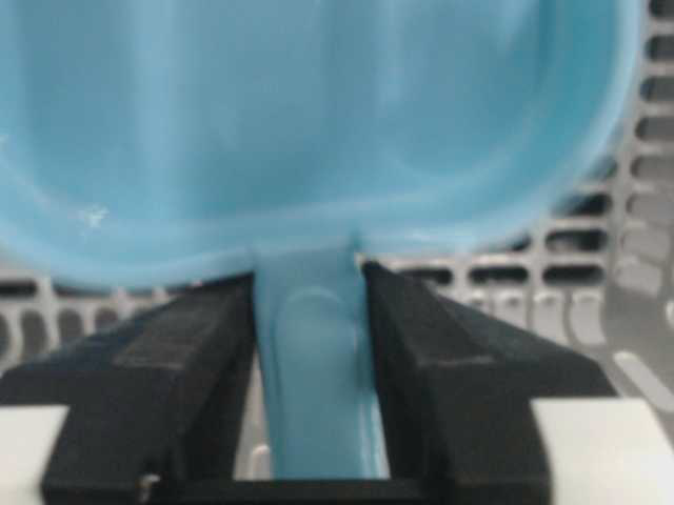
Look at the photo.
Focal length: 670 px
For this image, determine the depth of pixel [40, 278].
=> 8.7 inches from the camera.
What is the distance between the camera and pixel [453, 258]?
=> That's 9.1 inches.
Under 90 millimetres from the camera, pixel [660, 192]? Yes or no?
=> no
